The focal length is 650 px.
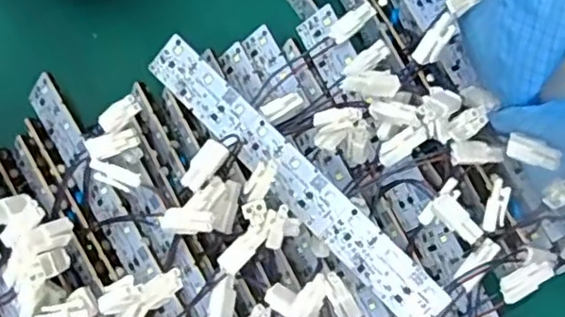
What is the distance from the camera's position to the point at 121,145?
30.9 centimetres

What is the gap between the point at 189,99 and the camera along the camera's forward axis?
1.120 ft

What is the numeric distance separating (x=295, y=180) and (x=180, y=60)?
89mm

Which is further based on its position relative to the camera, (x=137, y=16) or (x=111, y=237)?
(x=137, y=16)

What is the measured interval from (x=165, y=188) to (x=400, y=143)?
124 millimetres

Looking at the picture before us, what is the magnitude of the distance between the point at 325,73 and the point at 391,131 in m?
0.055

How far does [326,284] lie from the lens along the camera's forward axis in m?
0.283

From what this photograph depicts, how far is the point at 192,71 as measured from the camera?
0.342 meters

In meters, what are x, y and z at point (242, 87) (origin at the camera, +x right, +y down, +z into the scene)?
(-0.022, -0.040, 0.365)

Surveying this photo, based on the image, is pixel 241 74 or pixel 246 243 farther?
pixel 241 74

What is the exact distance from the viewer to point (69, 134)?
34.3 cm

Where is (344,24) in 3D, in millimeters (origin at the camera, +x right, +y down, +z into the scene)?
(32, -69, 338)

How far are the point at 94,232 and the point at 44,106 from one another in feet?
0.244

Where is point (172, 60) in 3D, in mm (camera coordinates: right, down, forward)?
(-58, -51, 346)

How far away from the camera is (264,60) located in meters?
0.370

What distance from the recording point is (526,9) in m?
0.246

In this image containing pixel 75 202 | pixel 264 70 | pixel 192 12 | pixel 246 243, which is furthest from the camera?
pixel 192 12

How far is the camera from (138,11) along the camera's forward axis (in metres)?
0.399

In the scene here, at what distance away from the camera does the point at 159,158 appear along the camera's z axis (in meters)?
0.352

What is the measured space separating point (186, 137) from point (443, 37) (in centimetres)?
14.4

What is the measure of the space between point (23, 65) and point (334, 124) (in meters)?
0.190

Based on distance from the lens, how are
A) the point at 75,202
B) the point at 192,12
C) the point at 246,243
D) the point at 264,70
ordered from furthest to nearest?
the point at 192,12 > the point at 264,70 > the point at 75,202 > the point at 246,243

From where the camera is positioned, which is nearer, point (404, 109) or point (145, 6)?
point (404, 109)
